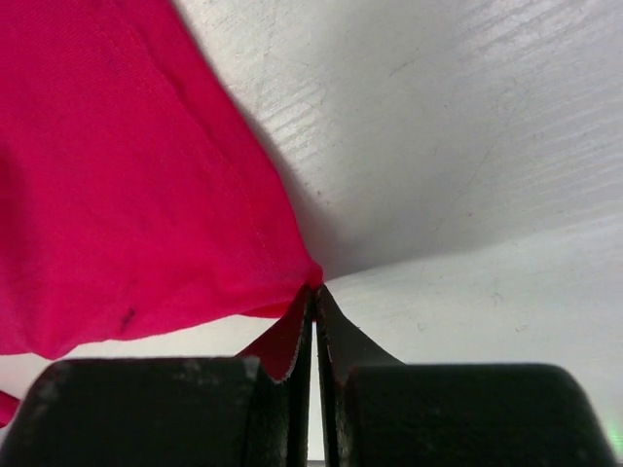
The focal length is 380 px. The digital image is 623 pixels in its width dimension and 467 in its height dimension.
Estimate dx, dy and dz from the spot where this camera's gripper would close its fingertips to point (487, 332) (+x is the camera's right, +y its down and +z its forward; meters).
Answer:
(0.072, 0.021, 0.011)

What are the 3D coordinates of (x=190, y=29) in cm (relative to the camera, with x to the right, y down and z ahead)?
(-3.3, -5.5, 9.8)

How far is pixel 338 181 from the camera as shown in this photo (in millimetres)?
122

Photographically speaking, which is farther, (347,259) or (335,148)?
(347,259)

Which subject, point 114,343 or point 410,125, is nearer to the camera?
point 410,125

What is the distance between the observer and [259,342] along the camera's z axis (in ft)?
0.30

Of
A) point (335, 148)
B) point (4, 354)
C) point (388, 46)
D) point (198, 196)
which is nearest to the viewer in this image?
point (388, 46)

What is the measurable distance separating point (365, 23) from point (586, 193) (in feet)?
0.26

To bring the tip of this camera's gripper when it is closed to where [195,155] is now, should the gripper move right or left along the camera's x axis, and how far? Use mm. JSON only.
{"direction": "left", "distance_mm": 39}

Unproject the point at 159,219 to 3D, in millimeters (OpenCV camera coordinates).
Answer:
(-62, -8, 147)

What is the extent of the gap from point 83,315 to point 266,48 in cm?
17.2

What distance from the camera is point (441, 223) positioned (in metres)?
0.13

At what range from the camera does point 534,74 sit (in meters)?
0.09

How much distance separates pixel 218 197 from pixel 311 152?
39 mm

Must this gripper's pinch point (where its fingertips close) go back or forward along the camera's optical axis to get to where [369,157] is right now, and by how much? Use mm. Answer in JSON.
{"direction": "back", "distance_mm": 35}

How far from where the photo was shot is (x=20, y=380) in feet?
1.09

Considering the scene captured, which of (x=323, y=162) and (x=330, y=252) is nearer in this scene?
(x=323, y=162)

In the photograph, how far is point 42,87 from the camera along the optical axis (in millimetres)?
116

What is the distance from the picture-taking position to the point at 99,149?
130 millimetres

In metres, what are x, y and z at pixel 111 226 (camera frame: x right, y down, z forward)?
(-0.085, -0.005, 0.155)

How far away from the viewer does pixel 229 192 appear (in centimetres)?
13.1

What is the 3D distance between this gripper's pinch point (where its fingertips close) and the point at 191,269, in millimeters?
54

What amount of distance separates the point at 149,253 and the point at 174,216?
0.03 meters

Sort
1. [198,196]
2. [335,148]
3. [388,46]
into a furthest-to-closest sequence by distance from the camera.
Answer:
[198,196]
[335,148]
[388,46]

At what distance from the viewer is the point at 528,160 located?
0.10 metres
